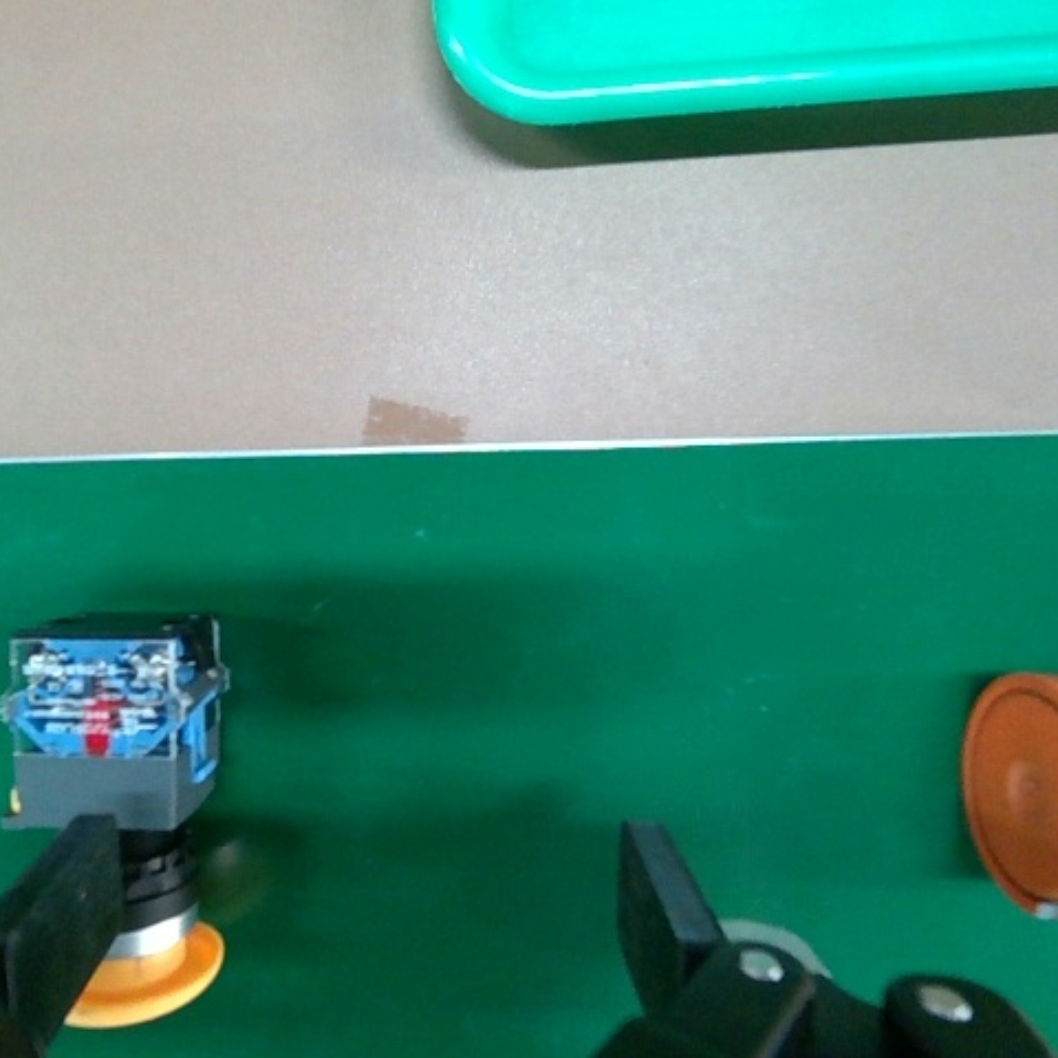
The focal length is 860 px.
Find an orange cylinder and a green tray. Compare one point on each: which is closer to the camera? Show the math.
Orange cylinder: at (1048, 754), depth ~ 15.7 cm
Green tray: at (538, 60), depth ~ 23.6 cm
Comparison: 15.7 < 23.6
Closer: orange cylinder
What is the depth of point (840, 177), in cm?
23.9
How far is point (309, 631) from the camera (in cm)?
18.5
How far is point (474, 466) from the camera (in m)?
0.181
